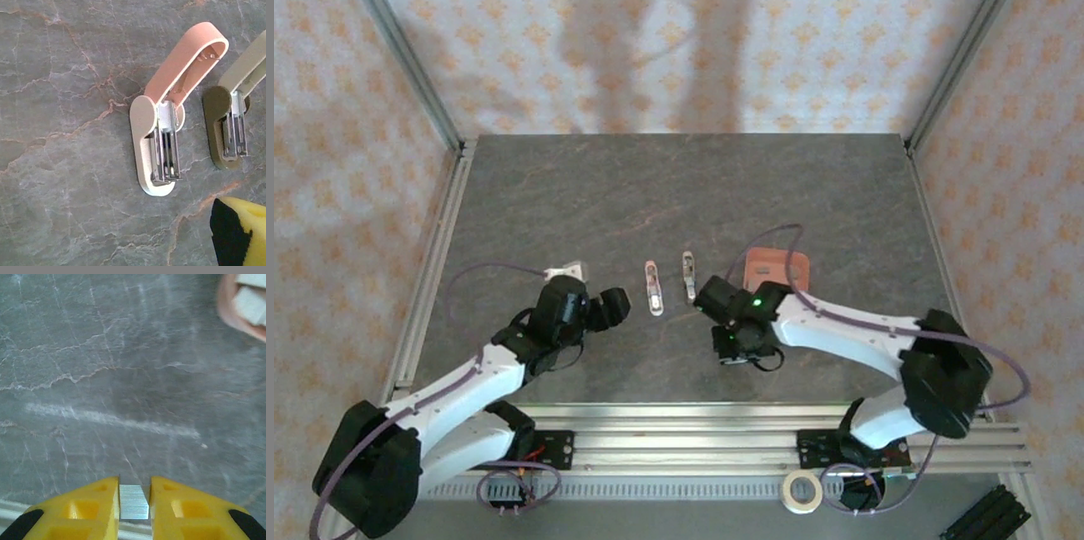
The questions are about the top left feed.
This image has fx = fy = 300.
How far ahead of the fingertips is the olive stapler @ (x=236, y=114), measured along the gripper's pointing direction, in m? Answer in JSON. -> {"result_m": 0.138}
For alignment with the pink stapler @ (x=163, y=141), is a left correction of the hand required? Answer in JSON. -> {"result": false}
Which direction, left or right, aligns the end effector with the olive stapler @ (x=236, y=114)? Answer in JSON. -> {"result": "right"}
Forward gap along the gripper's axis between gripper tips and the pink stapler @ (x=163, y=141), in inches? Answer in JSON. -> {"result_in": 3.8}
